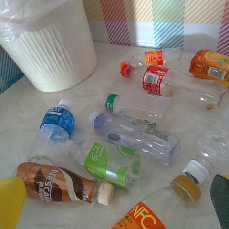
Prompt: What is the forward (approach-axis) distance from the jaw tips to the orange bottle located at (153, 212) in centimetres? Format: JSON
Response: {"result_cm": 8.5}

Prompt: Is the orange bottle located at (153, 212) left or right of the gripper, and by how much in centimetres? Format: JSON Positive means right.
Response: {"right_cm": 4.5}

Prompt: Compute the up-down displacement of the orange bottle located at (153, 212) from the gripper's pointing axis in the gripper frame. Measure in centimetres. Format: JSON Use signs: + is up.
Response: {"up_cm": -13.5}

